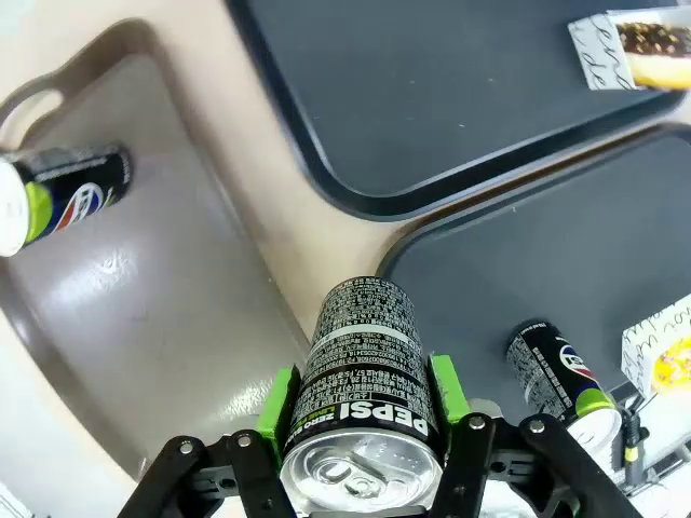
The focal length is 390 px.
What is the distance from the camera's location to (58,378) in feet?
1.044

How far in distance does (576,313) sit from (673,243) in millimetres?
121

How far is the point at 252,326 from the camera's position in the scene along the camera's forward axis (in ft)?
0.982

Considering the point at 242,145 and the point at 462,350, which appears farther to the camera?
the point at 462,350

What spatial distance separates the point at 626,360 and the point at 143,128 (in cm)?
46.3

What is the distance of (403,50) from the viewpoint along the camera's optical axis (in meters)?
0.224

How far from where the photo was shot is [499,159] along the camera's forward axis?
0.249 m

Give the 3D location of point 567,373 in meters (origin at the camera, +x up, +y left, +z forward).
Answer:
(-0.073, -0.148, 0.226)

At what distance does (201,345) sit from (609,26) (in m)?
0.380

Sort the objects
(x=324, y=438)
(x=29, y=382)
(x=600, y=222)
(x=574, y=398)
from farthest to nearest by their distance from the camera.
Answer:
1. (x=29, y=382)
2. (x=600, y=222)
3. (x=574, y=398)
4. (x=324, y=438)

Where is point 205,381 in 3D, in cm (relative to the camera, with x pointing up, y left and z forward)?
(-10.4, 12.4, 32.2)

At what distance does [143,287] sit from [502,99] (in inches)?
12.00

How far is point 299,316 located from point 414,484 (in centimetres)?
20.6

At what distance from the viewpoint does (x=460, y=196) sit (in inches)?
10.13

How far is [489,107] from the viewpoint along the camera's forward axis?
236 millimetres

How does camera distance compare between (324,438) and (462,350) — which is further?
(462,350)

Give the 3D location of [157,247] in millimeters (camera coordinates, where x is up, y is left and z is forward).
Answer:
(13, 144, 277)

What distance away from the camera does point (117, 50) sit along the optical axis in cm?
21.5

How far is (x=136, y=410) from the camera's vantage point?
1.124ft

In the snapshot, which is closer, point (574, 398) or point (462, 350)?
point (574, 398)

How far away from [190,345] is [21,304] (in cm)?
20.0

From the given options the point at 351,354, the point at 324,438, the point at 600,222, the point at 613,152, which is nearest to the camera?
the point at 324,438

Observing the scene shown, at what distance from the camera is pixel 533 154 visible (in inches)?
9.69
